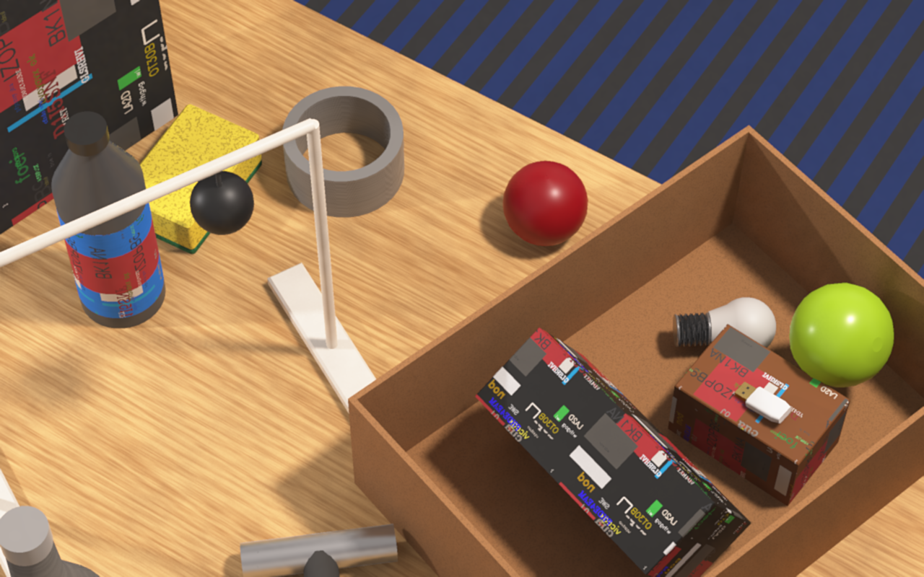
Relative to the camera, the box at (748,431) sits at a depth of 1.6 metres.
The ball at (545,203) appears at a camera distance of 1.7 metres.
Along the camera's viewing axis, the spot at pixel (180,472) is 1.6 metres out.
The camera sees the bottle at (117,244) at a depth of 1.6 metres.
From the viewpoint of this photo, the spot at pixel (824,198) is 1.6 metres away.
The camera depth at the spot at pixel (354,309) is 1.7 metres.
In camera coordinates, the spot at pixel (457,563) has a depth of 1.5 metres.
